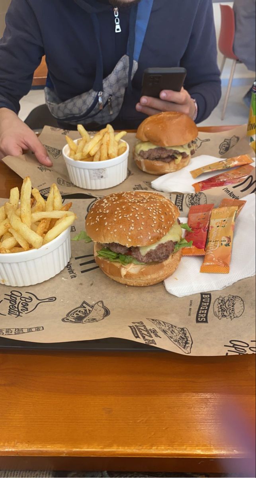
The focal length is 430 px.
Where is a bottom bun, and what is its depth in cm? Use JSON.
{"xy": [138, 270], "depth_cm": 49.5}
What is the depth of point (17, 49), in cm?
73.9
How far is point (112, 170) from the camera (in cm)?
67.9
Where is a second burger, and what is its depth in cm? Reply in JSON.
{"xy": [136, 237], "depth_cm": 48.9}
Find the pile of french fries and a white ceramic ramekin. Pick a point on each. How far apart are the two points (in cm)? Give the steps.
Pile of french fries: pixel (97, 145), depth ≈ 65.6 cm
White ceramic ramekin: pixel (97, 170), depth ≈ 67.2 cm
Difference across the image ≈ 3.6 cm
Depth difference = 67.2 − 65.6 = 1.6 cm
Distance = √(difference across the image² + depth difference²) = √(3.6² + 1.6²) = 3.9 cm
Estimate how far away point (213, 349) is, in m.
0.409
